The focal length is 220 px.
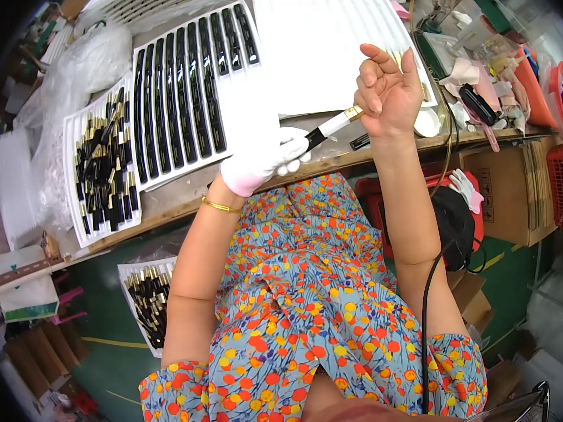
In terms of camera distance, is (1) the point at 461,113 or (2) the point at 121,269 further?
(2) the point at 121,269

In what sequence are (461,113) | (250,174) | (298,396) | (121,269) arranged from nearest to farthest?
(298,396), (250,174), (461,113), (121,269)

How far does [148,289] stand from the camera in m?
0.591

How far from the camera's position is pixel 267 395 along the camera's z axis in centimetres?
15.0

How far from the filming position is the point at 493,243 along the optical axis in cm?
87.4

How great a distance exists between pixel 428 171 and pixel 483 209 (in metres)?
0.297

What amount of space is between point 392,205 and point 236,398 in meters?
0.297

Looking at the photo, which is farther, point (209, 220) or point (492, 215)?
point (492, 215)

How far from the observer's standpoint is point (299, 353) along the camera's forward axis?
7.03 inches

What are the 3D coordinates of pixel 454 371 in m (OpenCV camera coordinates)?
(0.167, 0.156, 0.115)

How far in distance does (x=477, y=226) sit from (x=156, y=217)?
89.6 centimetres

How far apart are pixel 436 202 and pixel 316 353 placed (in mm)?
545

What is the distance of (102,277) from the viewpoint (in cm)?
138.8

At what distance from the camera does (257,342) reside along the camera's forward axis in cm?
19.2

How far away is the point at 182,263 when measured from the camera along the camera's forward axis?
293 mm

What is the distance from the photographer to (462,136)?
31.6 centimetres

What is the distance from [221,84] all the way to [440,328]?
0.524m

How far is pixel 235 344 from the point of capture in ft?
0.621

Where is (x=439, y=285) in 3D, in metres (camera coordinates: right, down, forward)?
(0.214, 0.099, 0.225)

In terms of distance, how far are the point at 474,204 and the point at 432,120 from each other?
0.376 m

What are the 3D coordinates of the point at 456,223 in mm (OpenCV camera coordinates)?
(506, 29, 479)

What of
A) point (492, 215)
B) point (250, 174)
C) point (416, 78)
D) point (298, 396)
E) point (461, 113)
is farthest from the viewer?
point (492, 215)

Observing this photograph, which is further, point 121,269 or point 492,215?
point 121,269
